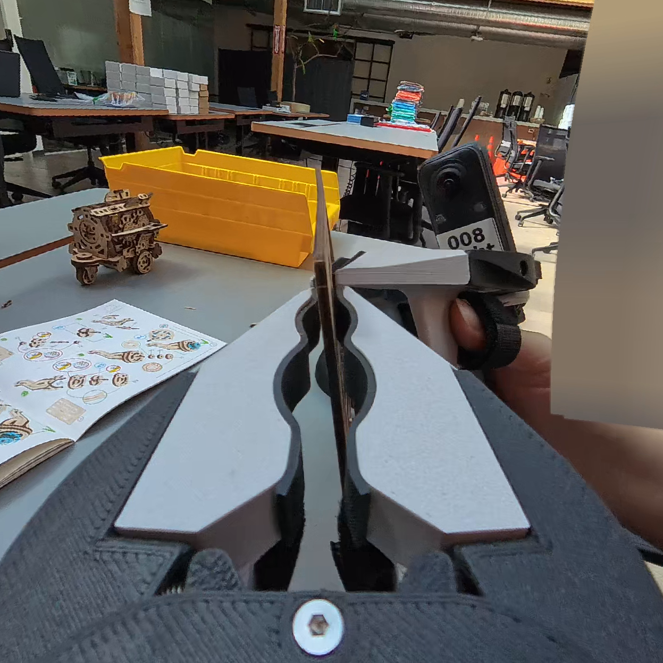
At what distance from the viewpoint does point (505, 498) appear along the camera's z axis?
0.069 metres

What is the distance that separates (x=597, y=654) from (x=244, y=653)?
0.042 meters

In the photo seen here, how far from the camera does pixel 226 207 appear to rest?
0.557 m

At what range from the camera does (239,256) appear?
0.592 metres

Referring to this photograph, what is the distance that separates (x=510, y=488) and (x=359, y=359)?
42 mm

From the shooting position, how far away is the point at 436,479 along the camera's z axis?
72mm

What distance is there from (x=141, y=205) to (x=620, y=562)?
0.527 meters

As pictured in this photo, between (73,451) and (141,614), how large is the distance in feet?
0.839

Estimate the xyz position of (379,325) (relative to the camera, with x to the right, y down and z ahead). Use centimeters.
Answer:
(1.3, -0.2, 11.1)

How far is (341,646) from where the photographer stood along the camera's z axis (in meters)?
0.050

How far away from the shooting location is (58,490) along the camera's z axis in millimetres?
71

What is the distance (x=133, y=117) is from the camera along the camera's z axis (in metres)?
2.708

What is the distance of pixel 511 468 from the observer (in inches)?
2.89

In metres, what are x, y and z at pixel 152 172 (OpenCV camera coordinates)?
(-0.229, -0.206, 0.551)

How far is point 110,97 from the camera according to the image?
2.584m

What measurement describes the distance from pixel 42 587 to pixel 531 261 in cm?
21.3

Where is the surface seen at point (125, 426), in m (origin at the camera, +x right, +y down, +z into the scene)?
(-0.039, 0.018, 0.082)

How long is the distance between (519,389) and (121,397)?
26.0cm
